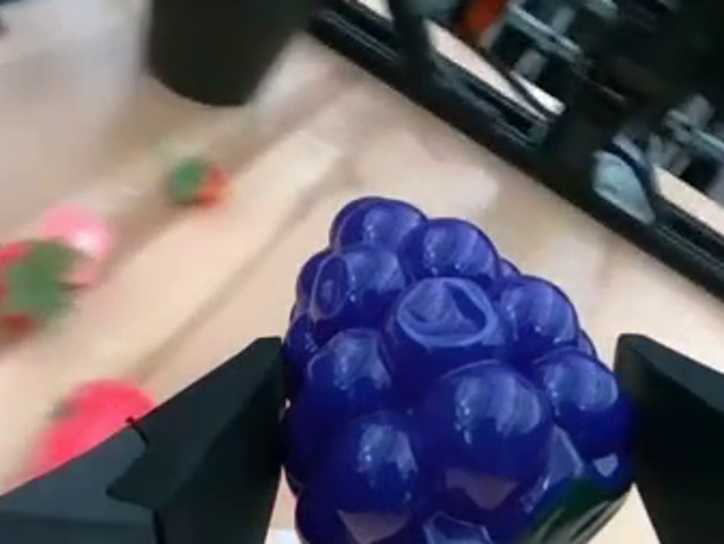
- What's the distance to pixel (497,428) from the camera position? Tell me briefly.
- Along the camera's viewing axis, pixel (497,428) is 74mm out.
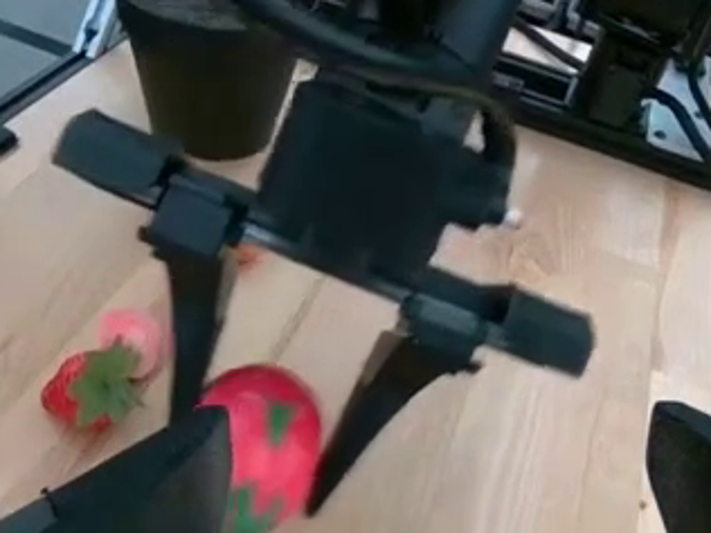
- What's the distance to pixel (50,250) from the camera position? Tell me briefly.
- Along the camera's viewing axis, pixel (50,250) is 387mm out.
